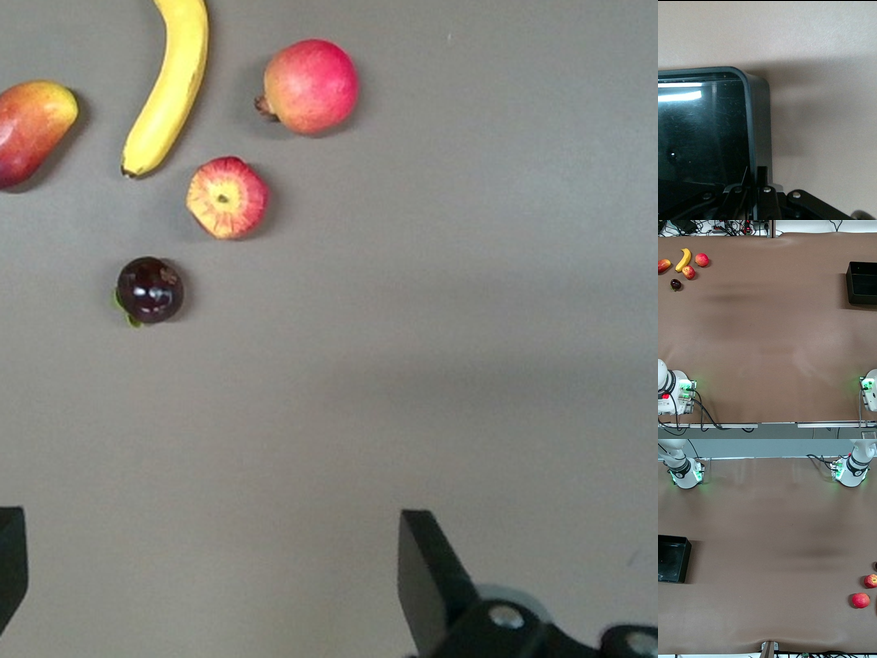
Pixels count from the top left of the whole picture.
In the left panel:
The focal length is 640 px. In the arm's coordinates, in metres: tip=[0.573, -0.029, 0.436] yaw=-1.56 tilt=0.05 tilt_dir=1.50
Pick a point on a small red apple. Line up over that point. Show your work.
Small red apple: pixel (227, 198)
Going straight down, the gripper lands at: (264, 328)
Error right in the picture: about -0.026 m
Error up in the picture: about 0.118 m
Picture right, in the arm's axes = (cos(yaw), sin(yaw)) = (cos(-1.56), sin(-1.56)) = (0.011, -1.000)
Picture up, in the arm's axes = (-sin(yaw), cos(yaw)) = (1.000, 0.011)
Move = error right * picture right + error up * picture up = -0.026 * (0.011, -1.000) + 0.118 * (1.000, 0.011) = (0.118, 0.027) m
Target = tip + move = (0.573, -0.029) + (0.118, 0.027) = (0.691, -0.002) m
Distance to move = sqrt(0.118^2 + 0.027^2) = 0.121 m
Lined up before moving (within 0.02 m)? 0.121 >= 0.02, so no
